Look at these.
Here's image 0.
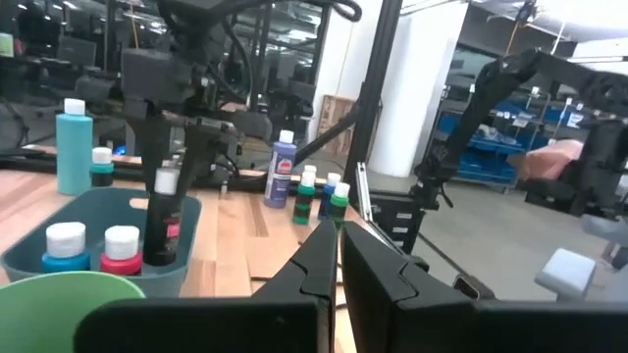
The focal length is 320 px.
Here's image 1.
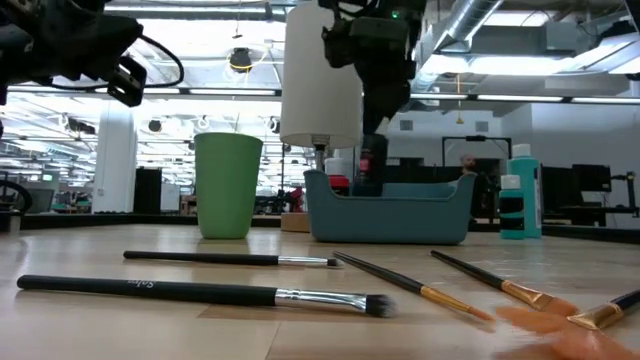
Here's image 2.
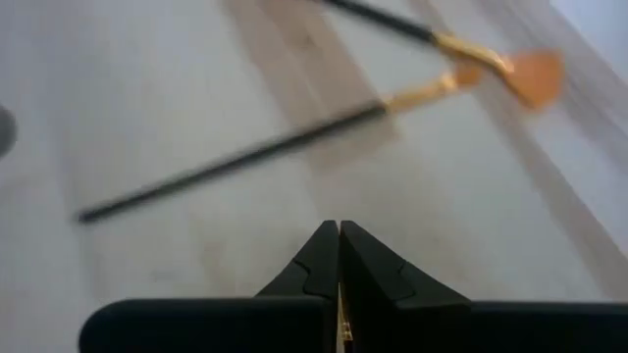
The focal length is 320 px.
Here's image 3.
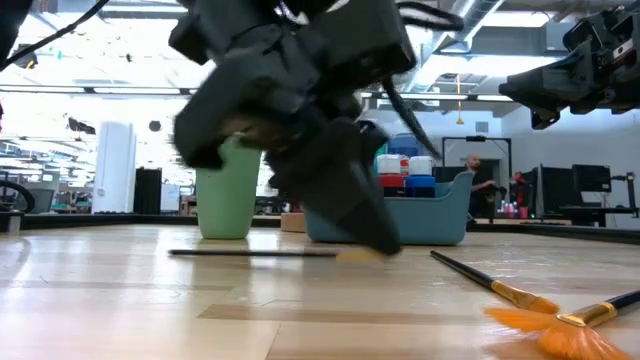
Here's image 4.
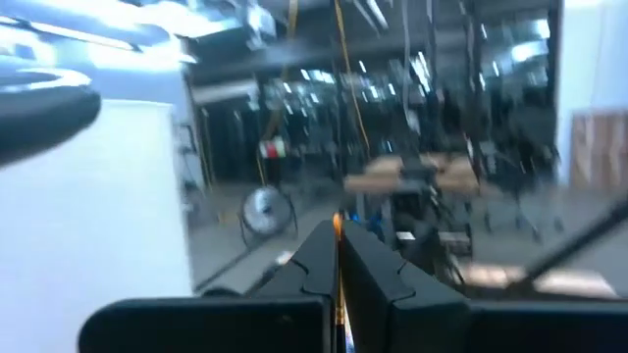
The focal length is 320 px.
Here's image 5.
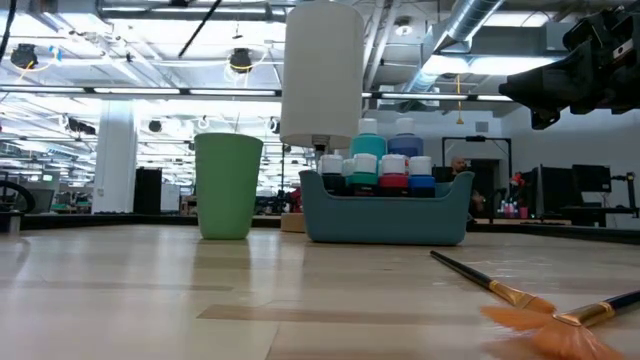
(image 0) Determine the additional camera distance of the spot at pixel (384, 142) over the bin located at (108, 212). 3437 mm
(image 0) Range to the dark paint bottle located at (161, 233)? 326 mm
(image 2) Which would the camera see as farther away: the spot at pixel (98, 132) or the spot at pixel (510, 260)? the spot at pixel (98, 132)
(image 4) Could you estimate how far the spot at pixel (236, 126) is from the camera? 4288 mm
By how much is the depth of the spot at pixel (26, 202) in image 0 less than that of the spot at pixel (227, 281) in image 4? 2056 mm
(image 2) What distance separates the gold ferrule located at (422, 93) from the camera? 131 mm
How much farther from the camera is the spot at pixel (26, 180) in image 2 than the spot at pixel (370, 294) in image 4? 66 mm
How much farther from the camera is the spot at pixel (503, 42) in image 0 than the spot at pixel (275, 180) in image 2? 4369 mm
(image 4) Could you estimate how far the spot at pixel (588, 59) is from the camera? 3089 mm
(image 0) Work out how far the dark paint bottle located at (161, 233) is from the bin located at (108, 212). 162 mm
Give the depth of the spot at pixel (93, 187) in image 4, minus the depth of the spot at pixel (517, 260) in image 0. -2407 mm
